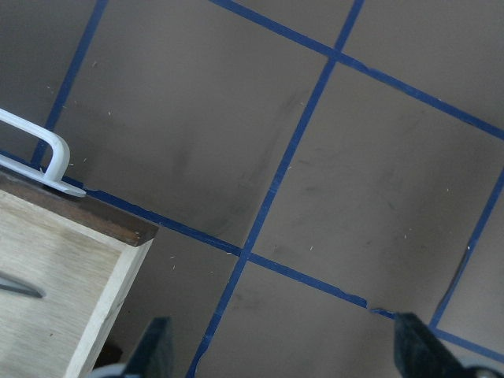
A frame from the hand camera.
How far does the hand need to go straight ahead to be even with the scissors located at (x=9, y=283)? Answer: 11.1 centimeters
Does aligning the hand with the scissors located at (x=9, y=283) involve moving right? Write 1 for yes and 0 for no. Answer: 0
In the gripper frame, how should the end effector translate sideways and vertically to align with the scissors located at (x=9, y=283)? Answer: left: 19.8 centimeters and down: 2.5 centimeters
